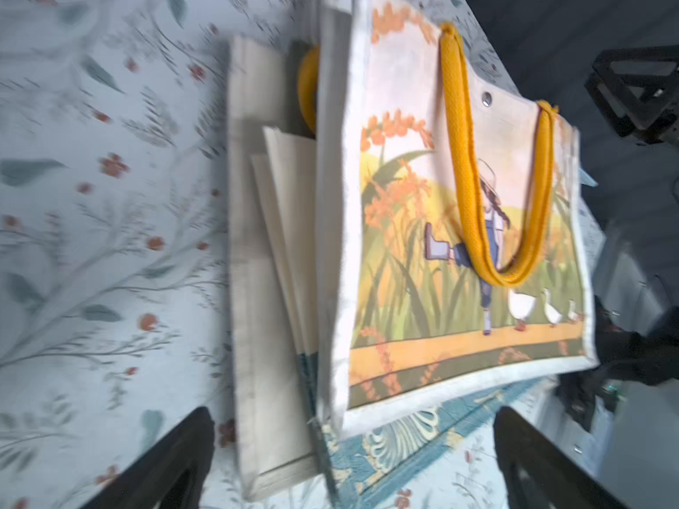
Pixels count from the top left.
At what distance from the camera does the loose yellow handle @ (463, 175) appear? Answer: Close to 0.212 m.
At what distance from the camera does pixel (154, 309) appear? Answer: Close to 0.212 m.
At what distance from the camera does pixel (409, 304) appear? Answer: Close to 0.196 m.
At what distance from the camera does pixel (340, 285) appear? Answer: Close to 0.161 m.
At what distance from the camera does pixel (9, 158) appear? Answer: Close to 0.196 m.
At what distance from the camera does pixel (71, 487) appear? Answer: Close to 0.176 m.
